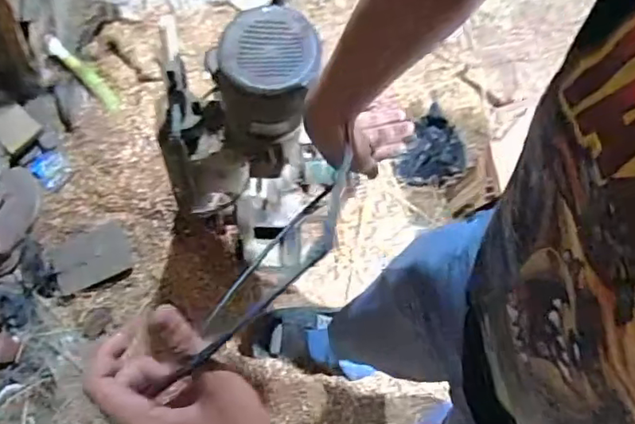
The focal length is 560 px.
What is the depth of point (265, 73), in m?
0.714
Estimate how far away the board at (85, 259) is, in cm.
133.0
